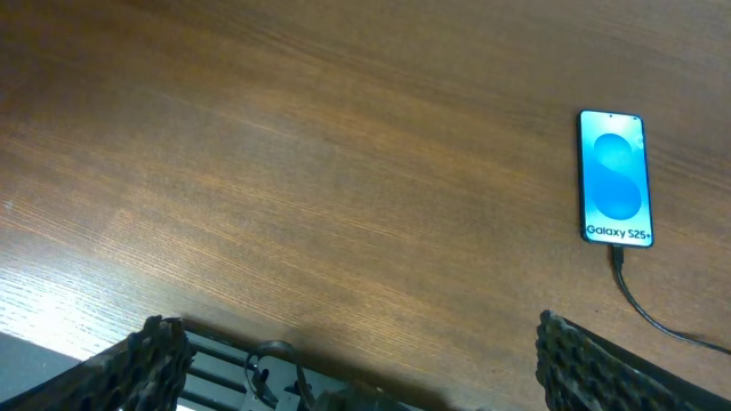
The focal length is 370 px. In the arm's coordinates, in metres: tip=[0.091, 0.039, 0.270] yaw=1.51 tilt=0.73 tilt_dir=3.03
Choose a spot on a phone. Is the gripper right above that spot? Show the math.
Phone: pixel (612, 152)
Spot straight below the gripper: (350, 315)
Error right in the picture ≈ 0.295 m
Error up in the picture ≈ 0.182 m
Picture right, in the arm's axes = (cos(yaw), sin(yaw)) = (cos(1.51), sin(1.51)) = (0.061, 0.998)
Picture up, in the arm's axes = (-sin(yaw), cos(yaw)) = (-0.998, 0.061)
Move = error right × picture right + error up × picture up = 0.295 × (0.061, 0.998) + 0.182 × (-0.998, 0.061) = (-0.164, 0.306) m
New position = tip + move = (0.091, 0.039) + (-0.164, 0.306) = (-0.073, 0.345) m
Distance to move = √((-0.164)² + 0.306²) = 0.347 m
Lined up (within 0.02 m)? 0.347 ≥ 0.02, so no
